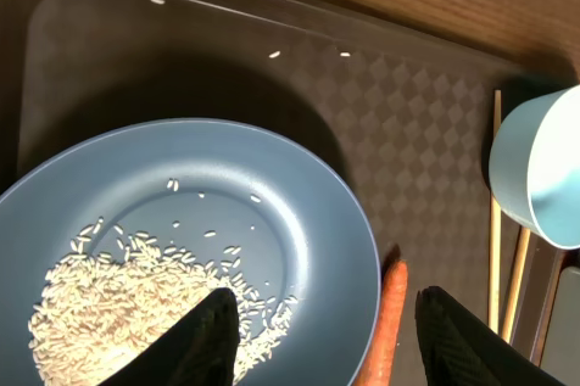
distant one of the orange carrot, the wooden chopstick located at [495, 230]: the wooden chopstick
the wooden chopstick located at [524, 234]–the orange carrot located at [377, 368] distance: 17 centimeters
